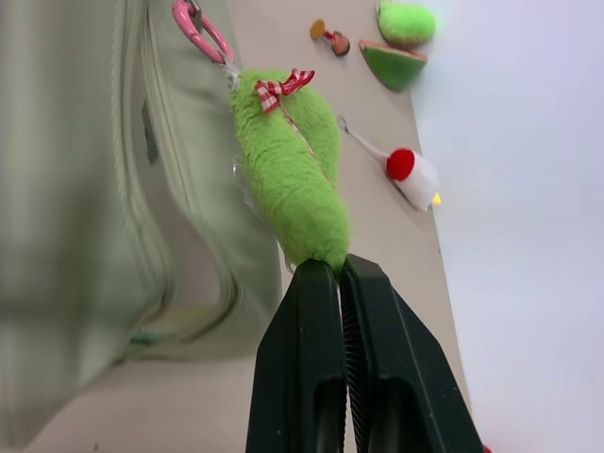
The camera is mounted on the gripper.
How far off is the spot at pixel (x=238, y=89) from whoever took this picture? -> 0.114m
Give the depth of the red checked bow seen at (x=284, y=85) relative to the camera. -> 0.117m
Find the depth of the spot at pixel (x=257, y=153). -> 0.104m
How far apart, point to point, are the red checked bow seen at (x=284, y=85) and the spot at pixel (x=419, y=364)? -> 0.090m
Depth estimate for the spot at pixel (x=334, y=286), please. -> 0.078m
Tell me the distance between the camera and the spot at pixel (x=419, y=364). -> 0.062m
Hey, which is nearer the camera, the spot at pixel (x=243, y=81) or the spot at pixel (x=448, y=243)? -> the spot at pixel (x=243, y=81)
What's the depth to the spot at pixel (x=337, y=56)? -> 0.513m
